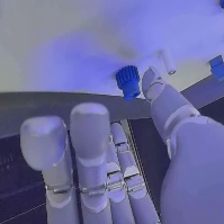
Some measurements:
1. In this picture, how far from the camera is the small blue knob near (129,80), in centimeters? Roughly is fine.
Somewhere near 14 centimeters.
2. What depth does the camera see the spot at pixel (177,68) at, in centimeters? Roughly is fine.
Around 18 centimeters.
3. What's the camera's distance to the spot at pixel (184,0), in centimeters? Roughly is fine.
Close to 8 centimeters.
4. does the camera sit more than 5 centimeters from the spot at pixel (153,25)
Yes
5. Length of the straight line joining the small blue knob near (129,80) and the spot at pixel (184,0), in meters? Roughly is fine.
~0.07 meters
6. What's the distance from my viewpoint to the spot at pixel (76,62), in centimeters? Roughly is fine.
12 centimeters.
